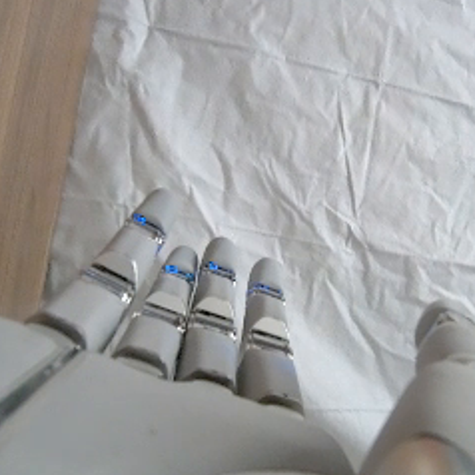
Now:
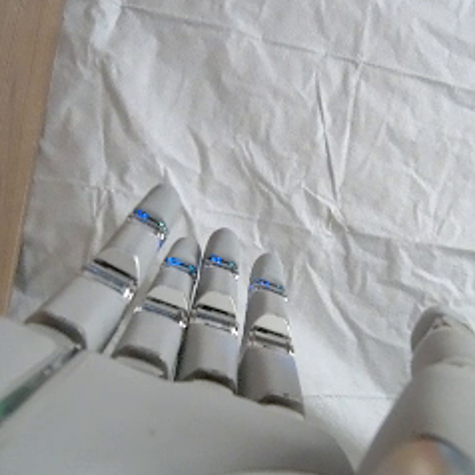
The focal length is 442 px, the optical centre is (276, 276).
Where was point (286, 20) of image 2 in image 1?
[309, 42]
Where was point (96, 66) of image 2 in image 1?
[124, 86]
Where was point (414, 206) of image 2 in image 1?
[432, 224]
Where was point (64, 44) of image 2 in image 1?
[93, 64]
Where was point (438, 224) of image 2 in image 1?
[454, 242]
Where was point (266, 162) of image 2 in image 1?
[288, 180]
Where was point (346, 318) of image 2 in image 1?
[364, 332]
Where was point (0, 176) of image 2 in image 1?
[35, 196]
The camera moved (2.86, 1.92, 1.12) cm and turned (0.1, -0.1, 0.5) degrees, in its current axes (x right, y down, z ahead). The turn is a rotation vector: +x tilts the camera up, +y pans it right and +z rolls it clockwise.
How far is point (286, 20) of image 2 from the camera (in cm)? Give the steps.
Same point in image 1: (309, 42)
Lens distortion: small, but non-square pixels can throw off triangulation
Depth by eye ≈ 54.8 cm
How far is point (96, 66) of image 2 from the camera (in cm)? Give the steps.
Same point in image 1: (124, 86)
Lens distortion: small, but non-square pixels can throw off triangulation
Depth by eye ≈ 51.1 cm
